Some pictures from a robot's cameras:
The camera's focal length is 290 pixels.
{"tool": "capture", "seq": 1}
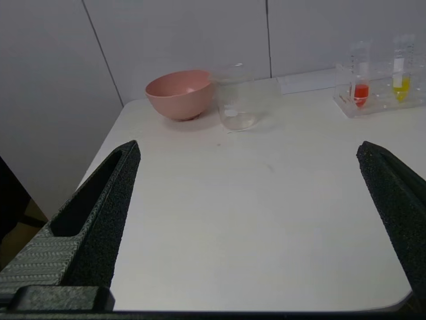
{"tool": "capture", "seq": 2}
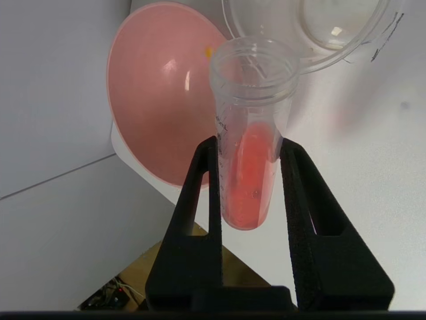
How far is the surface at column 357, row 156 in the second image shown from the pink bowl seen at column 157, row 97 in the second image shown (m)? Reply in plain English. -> Estimated: 0.198 m.
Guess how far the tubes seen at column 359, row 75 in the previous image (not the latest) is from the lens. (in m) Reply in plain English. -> It's roughly 0.501 m from the lens.
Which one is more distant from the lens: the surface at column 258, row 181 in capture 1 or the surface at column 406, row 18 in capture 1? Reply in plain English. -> My answer is the surface at column 406, row 18 in capture 1.
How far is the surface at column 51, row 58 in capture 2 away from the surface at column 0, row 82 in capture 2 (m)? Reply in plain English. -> Roughly 0.049 m in a straight line.
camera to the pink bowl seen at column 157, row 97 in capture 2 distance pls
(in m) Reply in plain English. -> I'd estimate 0.297 m.
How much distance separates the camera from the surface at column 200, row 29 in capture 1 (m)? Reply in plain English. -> 0.666 m or so.
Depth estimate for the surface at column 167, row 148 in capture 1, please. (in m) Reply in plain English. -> Roughly 0.534 m.
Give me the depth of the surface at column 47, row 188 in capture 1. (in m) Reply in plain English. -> It's 0.967 m away.
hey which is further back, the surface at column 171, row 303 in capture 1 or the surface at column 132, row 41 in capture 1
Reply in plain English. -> I'd go with the surface at column 132, row 41 in capture 1.
